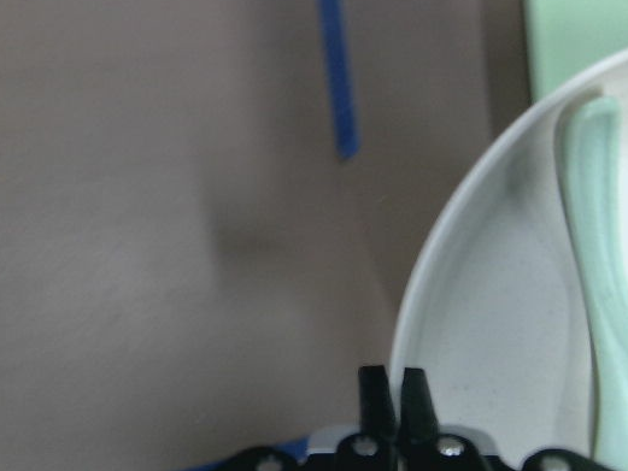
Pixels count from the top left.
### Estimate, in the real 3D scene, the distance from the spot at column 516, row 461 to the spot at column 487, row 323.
about 51 mm

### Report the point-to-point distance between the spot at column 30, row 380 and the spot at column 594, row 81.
about 246 mm

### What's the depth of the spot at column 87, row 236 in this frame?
about 241 mm

